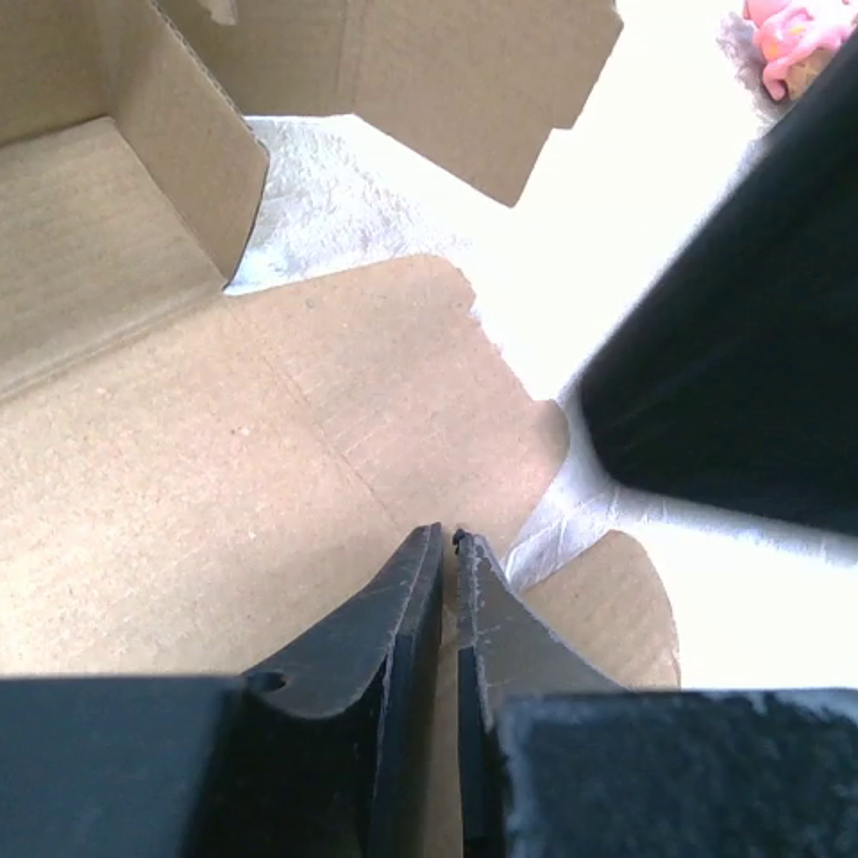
Input: Given the gripper's current pointing direction, how far ahead of the fingertips is the small pink toy? Roughly is fine.
Output: 17cm
Input: How far to the side of the end effector does the cardboard box at 161,472 lie? Roughly is fine.
Output: 6cm left
Input: Test item: indicate whether the small pink toy is located left or right of the gripper.
Output: right
